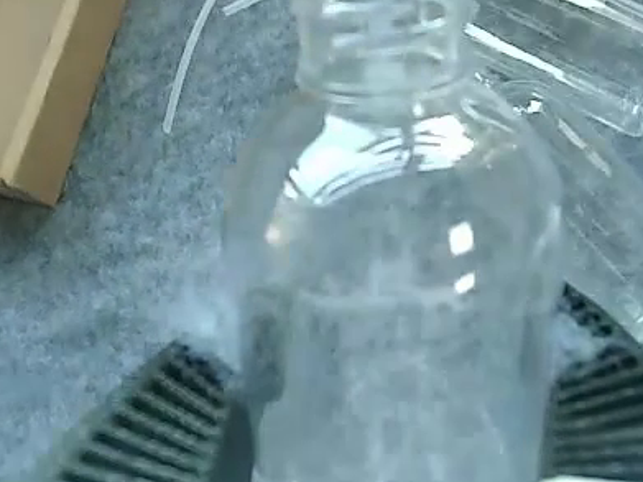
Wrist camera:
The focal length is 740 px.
Relative to the camera, pixel (40, 37) sits at a depth of 29.1 cm.
Relative to the camera, pixel (4, 267) sits at a depth of 28.4 cm.
Relative to the camera, pixel (178, 242) sits at a depth of 28.0 cm.
Relative to the camera, pixel (137, 310) sits at a depth of 27.9 cm.
Relative to the camera, pixel (221, 175) sits at a depth of 28.2 cm.
